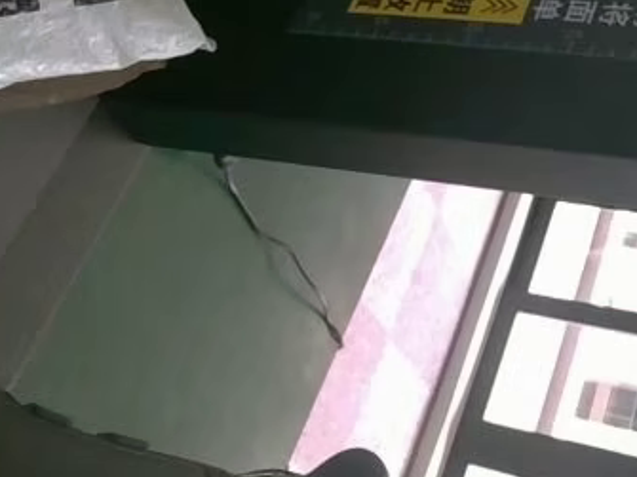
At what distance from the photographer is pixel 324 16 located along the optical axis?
40.9 cm

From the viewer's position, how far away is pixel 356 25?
39.7 cm

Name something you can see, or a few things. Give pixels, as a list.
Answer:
- package (54, 8)

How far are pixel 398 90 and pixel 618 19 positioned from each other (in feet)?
0.325

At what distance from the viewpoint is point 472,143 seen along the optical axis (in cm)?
33.7

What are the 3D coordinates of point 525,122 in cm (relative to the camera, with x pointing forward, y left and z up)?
(33.0, -8.5, 4.8)

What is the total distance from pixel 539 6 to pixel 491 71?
1.54 inches

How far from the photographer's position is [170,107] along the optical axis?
1.386ft

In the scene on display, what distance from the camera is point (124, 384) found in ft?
1.762

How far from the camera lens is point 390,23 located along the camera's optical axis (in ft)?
1.278

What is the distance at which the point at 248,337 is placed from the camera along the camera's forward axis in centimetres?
63.7

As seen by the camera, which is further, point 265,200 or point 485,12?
point 265,200

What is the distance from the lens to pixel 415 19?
1.261 ft

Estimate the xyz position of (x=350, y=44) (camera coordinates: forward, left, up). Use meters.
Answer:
(0.392, -0.017, 0.089)

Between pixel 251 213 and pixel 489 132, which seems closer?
pixel 489 132

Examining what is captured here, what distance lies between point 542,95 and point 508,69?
0.022 metres

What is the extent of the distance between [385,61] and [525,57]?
0.065m
